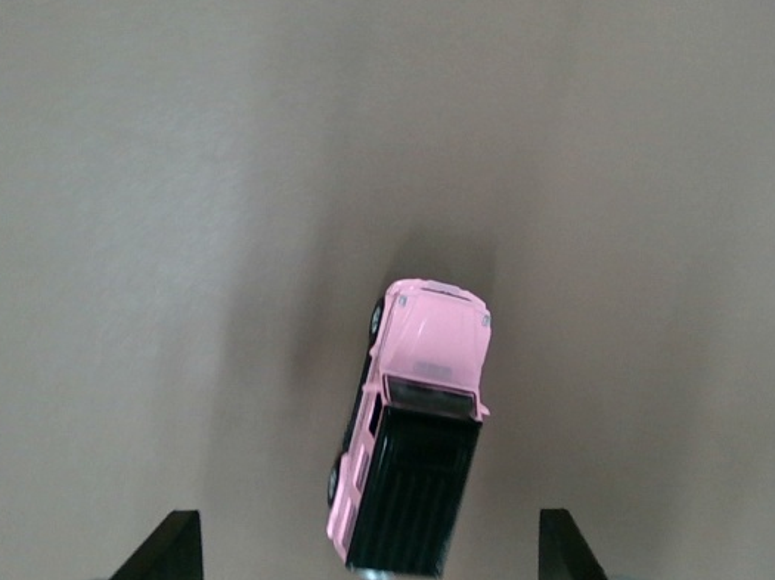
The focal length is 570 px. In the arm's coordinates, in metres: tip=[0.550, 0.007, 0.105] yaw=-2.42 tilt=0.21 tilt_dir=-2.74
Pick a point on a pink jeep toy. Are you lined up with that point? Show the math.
Pink jeep toy: at (400, 467)
Where the gripper would land: (339, 398)
Error right in the image ≈ 0.020 m
Error up in the image ≈ -0.014 m
Image right, in the arm's axes = (cos(yaw), sin(yaw)) = (cos(-2.42), sin(-2.42)) = (-0.751, -0.661)
Image up, in the arm's axes = (-sin(yaw), cos(yaw)) = (0.661, -0.751)
Move = error right · image right + error up · image up = 0.020 · (-0.751, -0.661) + (-0.014) · (0.661, -0.751) = (-0.024, -0.003) m
Goal = tip + move = (0.550, 0.007) + (-0.024, -0.003) = (0.526, 0.004) m
Length of the move = √((-0.024)² + (-0.003)²) = 0.024 m
Lined up (within 0.02 m)? 0.024 ≥ 0.02, so no
